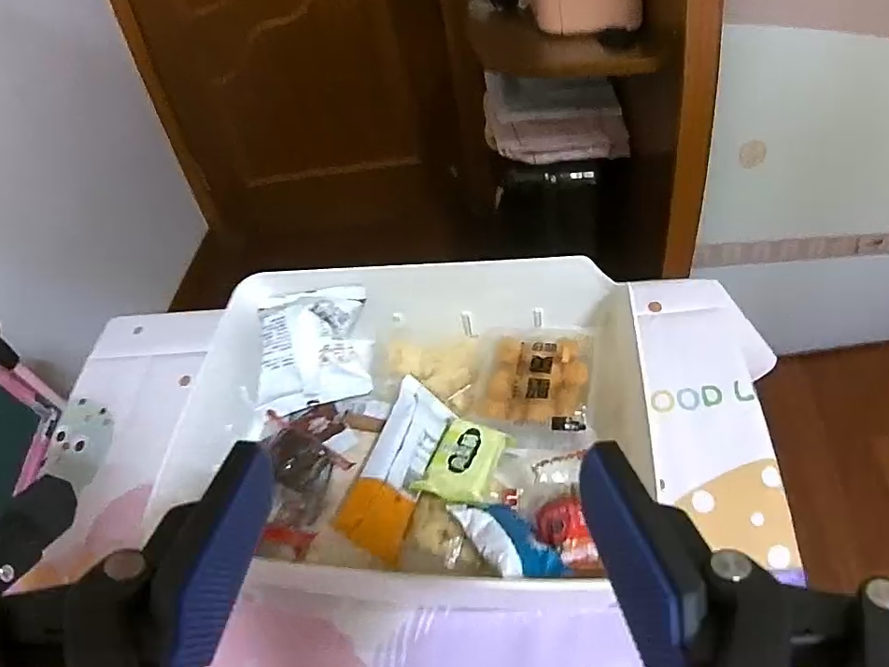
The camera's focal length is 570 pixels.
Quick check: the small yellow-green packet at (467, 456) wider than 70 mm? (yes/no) no
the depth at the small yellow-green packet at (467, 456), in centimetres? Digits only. 35.7
